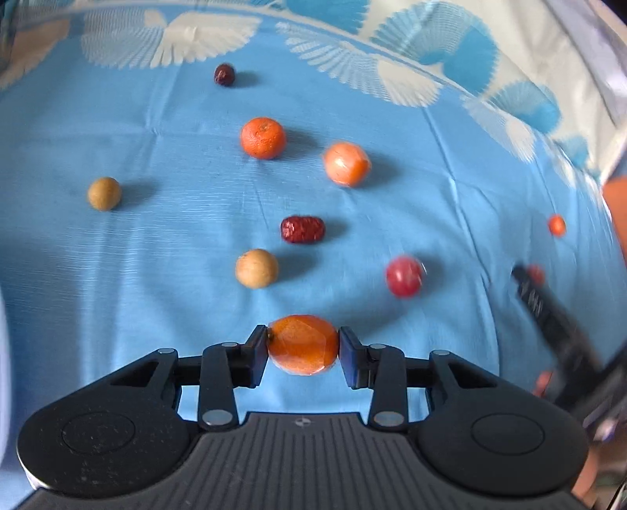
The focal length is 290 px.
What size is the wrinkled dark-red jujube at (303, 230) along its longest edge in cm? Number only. 3.3
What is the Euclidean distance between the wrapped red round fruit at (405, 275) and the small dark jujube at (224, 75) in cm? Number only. 25.4
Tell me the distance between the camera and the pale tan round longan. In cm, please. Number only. 18.3
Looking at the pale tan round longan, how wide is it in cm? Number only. 2.9
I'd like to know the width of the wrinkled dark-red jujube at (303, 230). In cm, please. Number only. 2.0
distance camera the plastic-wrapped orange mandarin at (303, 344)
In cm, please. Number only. 12.8
